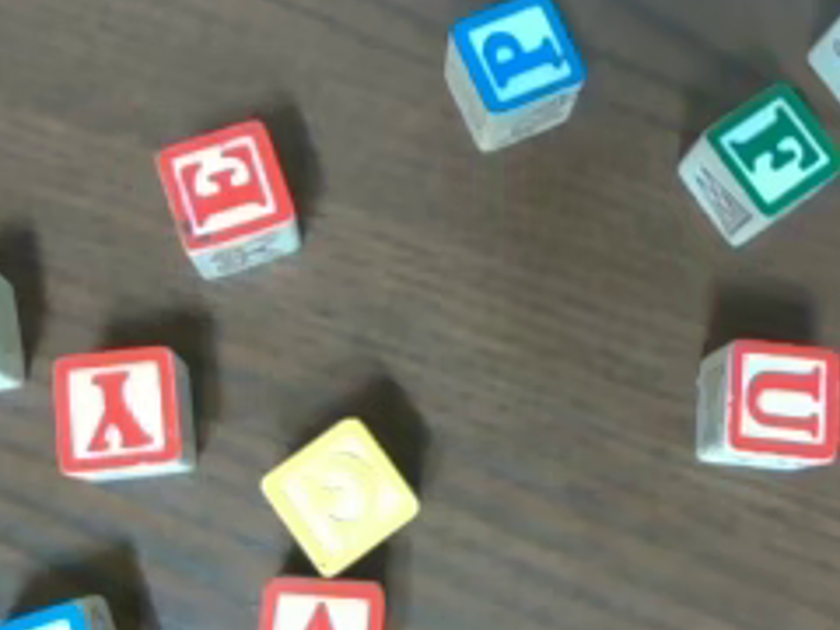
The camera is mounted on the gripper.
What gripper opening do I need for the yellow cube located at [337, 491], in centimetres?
2.9 cm.

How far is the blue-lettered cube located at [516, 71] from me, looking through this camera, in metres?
0.310 m.

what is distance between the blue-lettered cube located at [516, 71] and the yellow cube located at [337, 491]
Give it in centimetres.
12.3 cm.

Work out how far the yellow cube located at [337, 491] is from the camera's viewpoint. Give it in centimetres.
28.7 cm.

